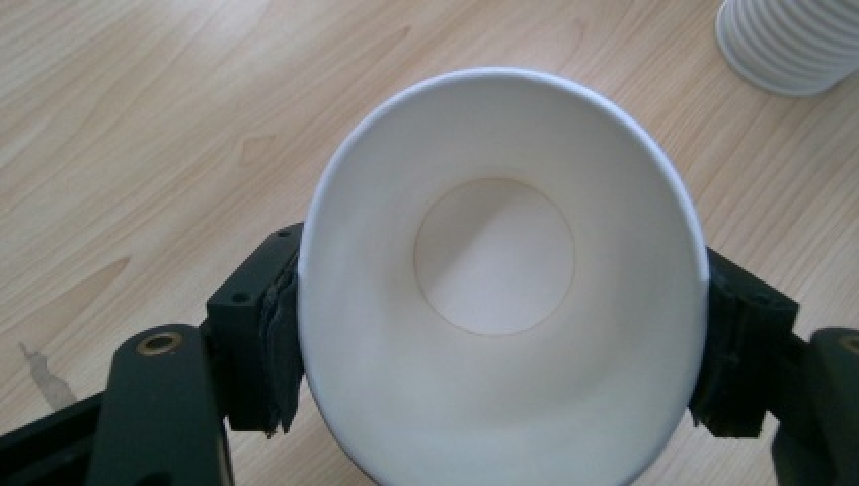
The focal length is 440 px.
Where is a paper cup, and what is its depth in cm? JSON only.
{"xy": [503, 264], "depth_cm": 12.9}
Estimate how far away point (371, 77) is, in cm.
22.3
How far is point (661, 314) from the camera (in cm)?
8.5
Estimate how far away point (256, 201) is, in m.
0.203
